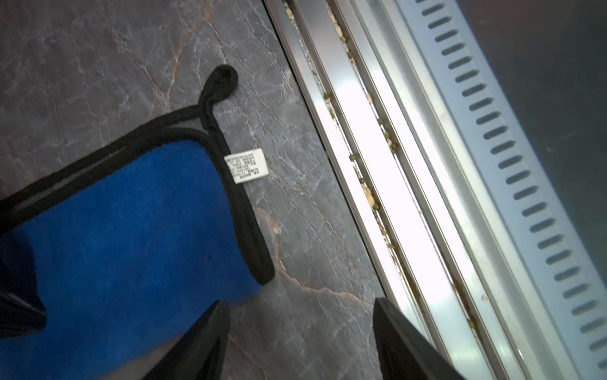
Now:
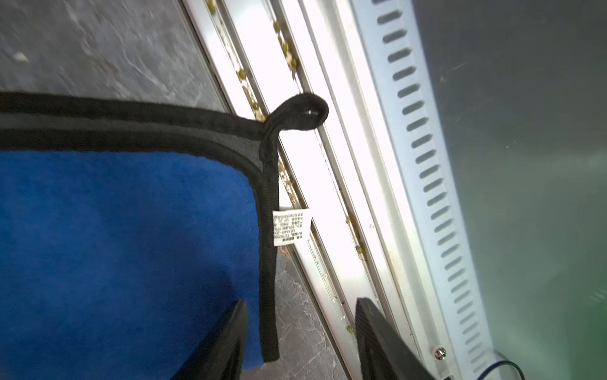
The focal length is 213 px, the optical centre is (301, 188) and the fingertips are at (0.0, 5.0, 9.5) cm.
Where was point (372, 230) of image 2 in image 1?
[485, 302]
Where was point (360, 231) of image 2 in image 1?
[469, 302]
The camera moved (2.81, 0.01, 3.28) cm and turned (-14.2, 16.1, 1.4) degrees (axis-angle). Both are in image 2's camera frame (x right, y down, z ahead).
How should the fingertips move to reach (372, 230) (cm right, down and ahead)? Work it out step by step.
Match in image 1: (485, 302)
Lens distortion: small
With the camera's turn undone = (485, 302) rotated by (14.2, -16.1, -1.4) degrees = (391, 226)
Shift in x = 391 - 372 = 19 px
Pixels from centre = 391 - 301 = 90 px
Depth = (focal length * move right - pixels from centre * move ahead) / shift = (213 * 2.81 - 90 * 3.28) / 19 = (598.53 - 295.2) / 19 = 303.33 / 19 = 16.0 cm
Right of the camera ≈ 5.4 cm
Down from the camera ≈ 3.0 cm
From the fingertips = (right, down, depth) - fingertips = (5.4, 3.0, 16.0) - (0.0, 5.0, 9.5) = (5.4, -2.0, 6.5) cm
Between the fingers? no
